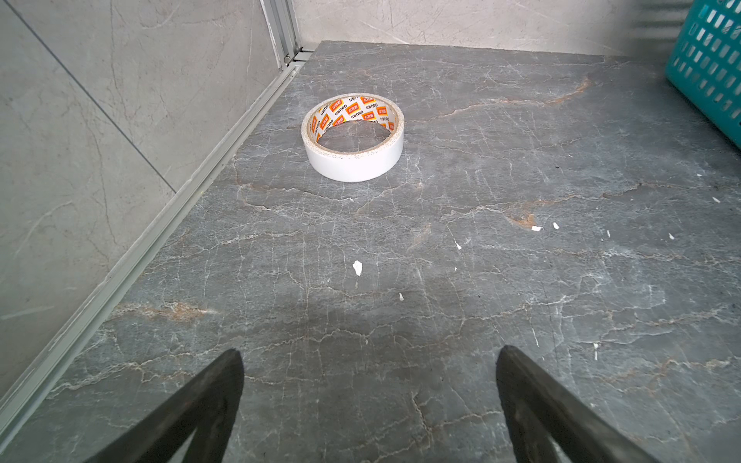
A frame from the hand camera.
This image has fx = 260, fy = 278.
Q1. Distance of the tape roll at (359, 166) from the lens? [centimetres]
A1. Its depth is about 21.2 centimetres.

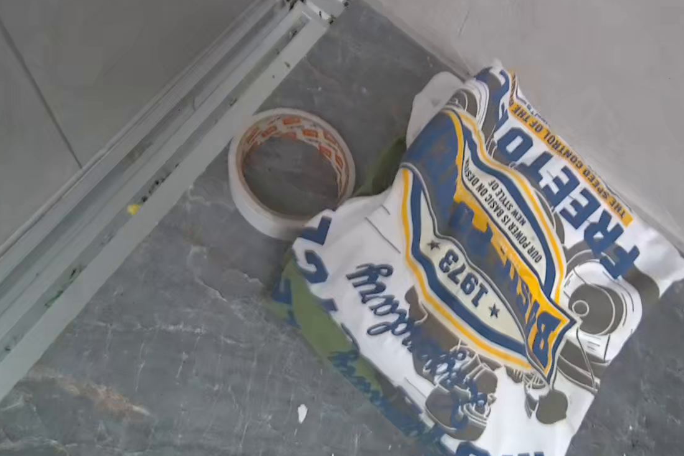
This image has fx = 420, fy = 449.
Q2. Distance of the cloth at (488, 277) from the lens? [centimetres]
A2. Its depth is about 24.6 centimetres.

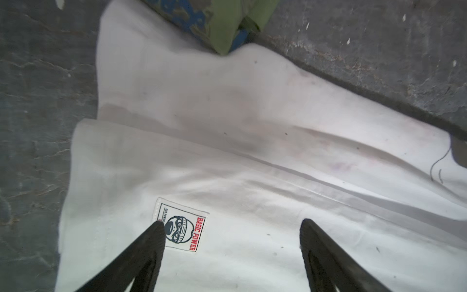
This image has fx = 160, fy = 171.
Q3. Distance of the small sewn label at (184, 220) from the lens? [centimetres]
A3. Its depth is about 13.5 centimetres.

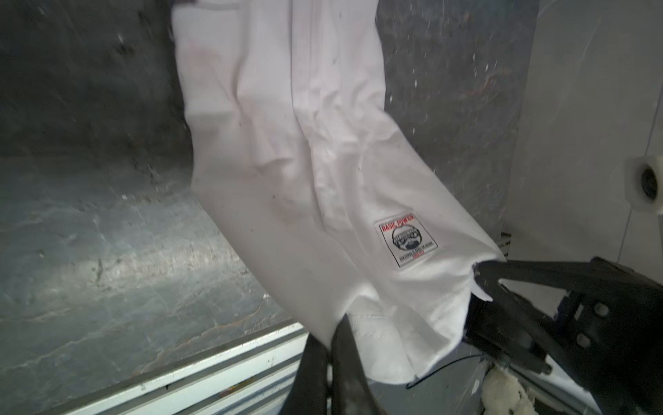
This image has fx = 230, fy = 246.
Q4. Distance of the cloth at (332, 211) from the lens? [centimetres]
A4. Its depth is about 18.6 centimetres.

